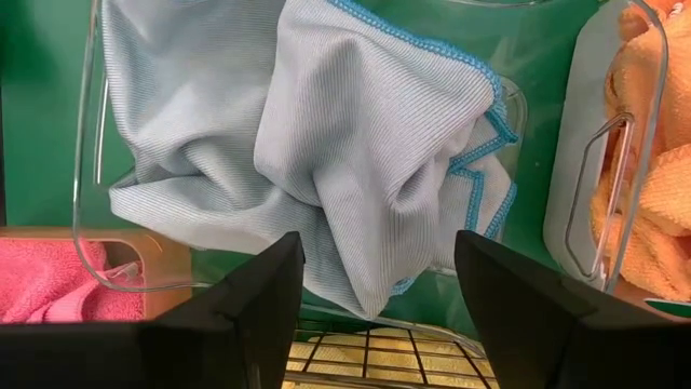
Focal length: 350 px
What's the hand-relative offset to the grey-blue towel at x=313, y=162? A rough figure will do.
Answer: Left 0.02 m, then up 0.01 m, then forward 0.06 m
